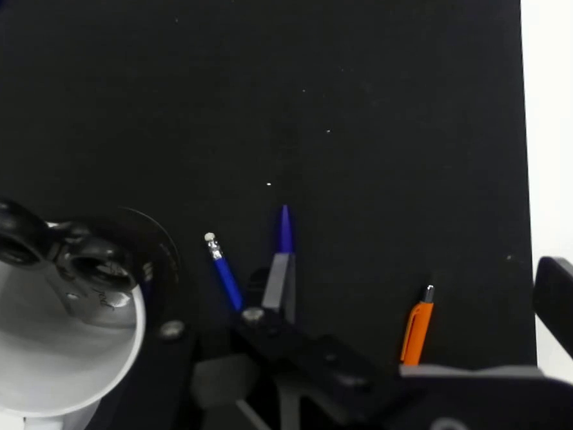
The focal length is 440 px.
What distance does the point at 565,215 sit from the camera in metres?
0.322

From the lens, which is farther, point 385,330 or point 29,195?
point 385,330

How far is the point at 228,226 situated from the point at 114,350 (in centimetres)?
10.1

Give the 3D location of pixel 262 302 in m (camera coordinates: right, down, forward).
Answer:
(-0.006, 0.024, 0.123)

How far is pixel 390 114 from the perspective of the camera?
0.306 meters

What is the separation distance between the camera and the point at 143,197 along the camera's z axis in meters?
0.301

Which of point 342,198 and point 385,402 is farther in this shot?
point 342,198

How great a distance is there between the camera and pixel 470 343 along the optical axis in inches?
12.80

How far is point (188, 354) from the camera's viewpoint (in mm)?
100

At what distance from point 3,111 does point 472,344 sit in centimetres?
35.8

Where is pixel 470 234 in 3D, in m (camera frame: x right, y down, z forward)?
(0.138, 0.015, 0.317)

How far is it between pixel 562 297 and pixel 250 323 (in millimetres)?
100

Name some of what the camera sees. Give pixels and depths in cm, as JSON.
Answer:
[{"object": "black-and-white mug", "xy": [30, 351], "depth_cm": 23.9}, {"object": "purple-blue pen", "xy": [285, 229], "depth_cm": 30.1}, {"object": "blue pencil", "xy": [225, 274], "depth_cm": 30.2}, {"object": "black mat", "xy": [372, 126], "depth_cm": 30.6}, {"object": "orange pen", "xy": [416, 336], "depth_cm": 31.3}]

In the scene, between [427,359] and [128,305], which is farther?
[427,359]

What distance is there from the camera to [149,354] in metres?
0.101

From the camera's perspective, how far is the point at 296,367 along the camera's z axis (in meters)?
0.091

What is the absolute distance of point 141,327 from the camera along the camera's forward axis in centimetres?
20.8

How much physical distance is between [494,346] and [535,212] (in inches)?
4.24
